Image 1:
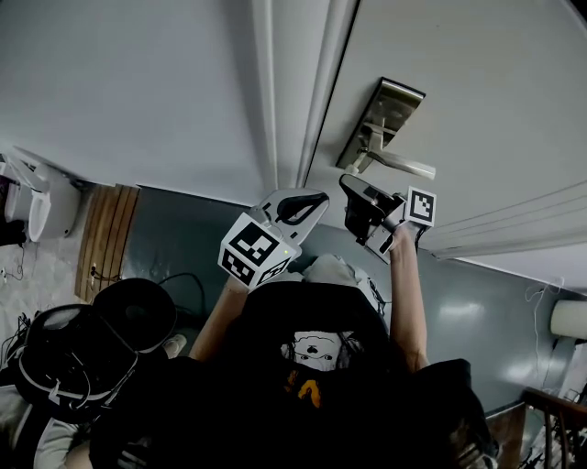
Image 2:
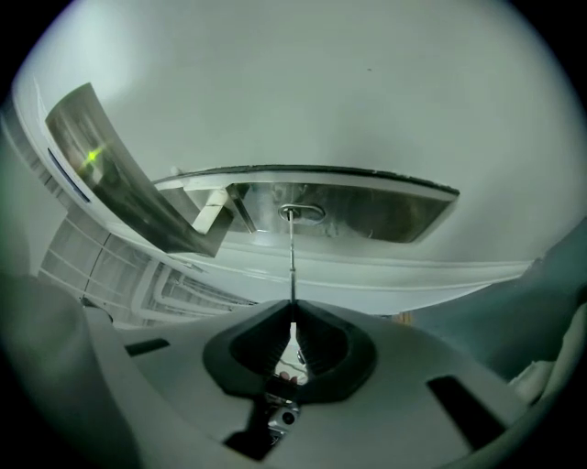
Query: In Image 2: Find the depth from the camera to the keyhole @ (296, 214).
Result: 10.9 centimeters, roughly.
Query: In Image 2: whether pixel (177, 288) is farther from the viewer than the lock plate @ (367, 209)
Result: yes
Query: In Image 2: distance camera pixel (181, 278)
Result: Maybe 117.6 centimeters.
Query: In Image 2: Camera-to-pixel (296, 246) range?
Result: About 19.0 centimeters from the camera.
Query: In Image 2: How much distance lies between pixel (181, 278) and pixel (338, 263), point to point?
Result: Roughly 164.5 centimeters in a straight line.
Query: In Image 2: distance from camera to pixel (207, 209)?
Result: 10.7 centimeters.
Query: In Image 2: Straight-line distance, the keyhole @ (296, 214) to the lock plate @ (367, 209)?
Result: Best guess: 5.4 centimeters.
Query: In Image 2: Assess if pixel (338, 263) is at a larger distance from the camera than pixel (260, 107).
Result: yes
